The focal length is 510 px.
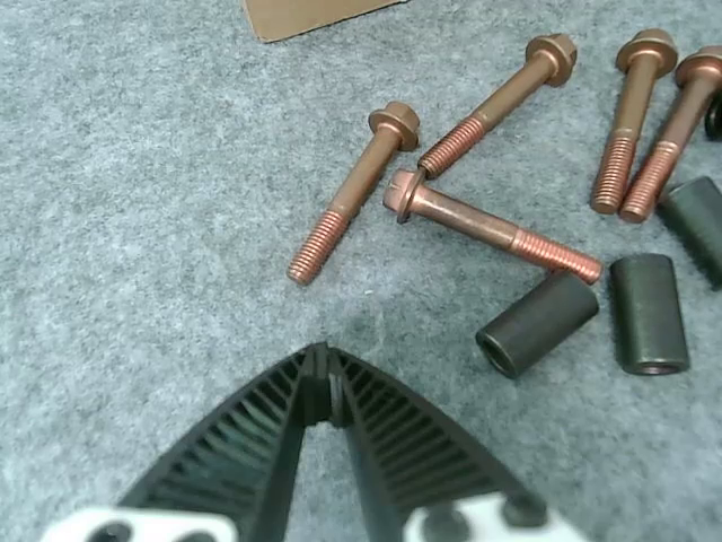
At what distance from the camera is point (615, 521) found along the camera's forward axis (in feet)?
0.469

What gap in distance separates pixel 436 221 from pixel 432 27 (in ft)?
0.322

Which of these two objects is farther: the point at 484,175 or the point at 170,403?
the point at 484,175

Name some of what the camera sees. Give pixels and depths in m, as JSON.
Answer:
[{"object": "bolt", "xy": [355, 192], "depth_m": 0.179}, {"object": "sleeve", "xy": [537, 322], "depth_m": 0.150}]

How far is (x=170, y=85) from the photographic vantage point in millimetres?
216

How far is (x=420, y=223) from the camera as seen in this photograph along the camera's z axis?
0.182 metres

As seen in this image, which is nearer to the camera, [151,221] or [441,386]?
[441,386]

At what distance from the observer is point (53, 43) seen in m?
0.231

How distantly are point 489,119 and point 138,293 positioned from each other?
0.462 feet

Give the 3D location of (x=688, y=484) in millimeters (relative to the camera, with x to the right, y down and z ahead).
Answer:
(94, 61, 145)

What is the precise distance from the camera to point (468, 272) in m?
0.174

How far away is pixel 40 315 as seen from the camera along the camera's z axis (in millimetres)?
179

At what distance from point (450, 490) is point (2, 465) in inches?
5.96

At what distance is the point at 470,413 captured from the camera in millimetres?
157

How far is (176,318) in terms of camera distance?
175mm

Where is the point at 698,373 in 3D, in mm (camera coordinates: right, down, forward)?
(104, 31, 157)

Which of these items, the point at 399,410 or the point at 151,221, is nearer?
the point at 399,410

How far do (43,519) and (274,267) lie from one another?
4.09 inches
